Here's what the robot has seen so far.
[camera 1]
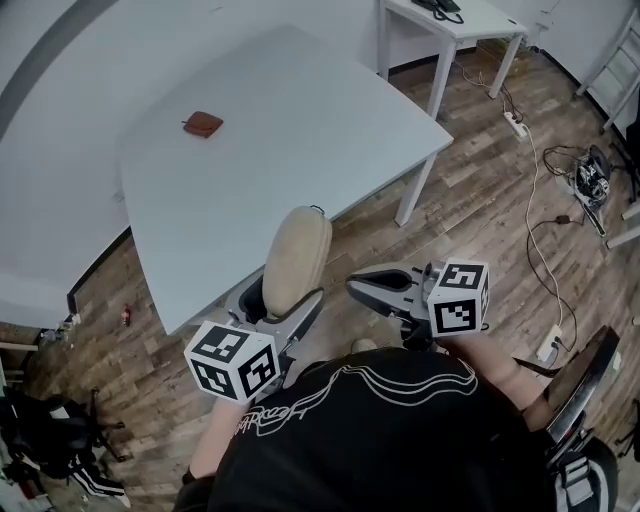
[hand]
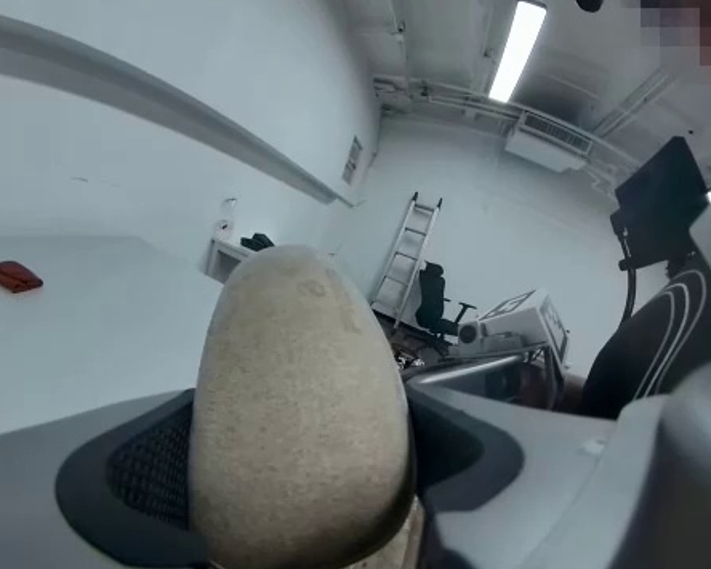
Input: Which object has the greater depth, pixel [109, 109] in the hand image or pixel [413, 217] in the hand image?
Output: Pixel [413, 217] in the hand image sits farther back.
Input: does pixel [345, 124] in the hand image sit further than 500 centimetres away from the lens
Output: No
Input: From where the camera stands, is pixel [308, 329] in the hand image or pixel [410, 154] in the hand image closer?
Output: Pixel [308, 329] in the hand image is nearer the lens.
